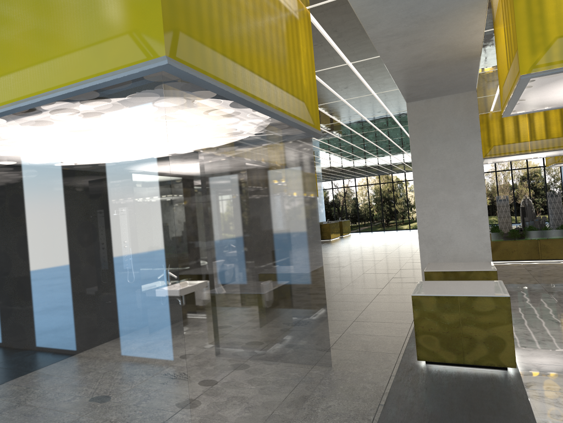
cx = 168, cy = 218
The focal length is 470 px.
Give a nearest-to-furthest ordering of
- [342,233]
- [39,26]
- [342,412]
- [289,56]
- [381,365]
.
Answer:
[39,26] → [342,412] → [289,56] → [381,365] → [342,233]

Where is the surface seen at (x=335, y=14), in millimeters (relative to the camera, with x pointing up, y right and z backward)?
(3454, 2847, -7934)

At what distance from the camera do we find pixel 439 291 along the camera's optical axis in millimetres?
7585

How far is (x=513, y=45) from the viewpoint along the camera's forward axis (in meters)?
6.62

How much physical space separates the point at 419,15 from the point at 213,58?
170 inches

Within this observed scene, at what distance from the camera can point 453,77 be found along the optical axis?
10.6 metres

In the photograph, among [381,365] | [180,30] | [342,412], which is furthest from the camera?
[381,365]

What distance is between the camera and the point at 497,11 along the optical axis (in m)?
8.23

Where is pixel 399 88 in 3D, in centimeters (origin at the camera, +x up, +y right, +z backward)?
(310, 556, -1122)

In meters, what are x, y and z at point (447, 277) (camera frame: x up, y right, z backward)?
(-1.24, 5.85, -9.82)

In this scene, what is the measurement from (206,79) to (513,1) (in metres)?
4.95

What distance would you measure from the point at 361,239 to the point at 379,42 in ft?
113

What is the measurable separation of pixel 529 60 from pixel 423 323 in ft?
13.1

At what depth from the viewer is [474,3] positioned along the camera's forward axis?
6650 millimetres

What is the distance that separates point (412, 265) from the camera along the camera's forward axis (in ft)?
65.1

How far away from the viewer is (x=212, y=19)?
4.57 meters

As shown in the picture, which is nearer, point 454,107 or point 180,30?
point 180,30

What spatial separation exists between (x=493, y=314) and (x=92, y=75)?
22.0 feet

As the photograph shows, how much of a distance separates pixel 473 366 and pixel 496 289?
1265mm

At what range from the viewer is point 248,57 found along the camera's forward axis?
531 centimetres

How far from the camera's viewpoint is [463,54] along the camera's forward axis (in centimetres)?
899

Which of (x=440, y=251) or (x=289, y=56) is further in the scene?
(x=440, y=251)
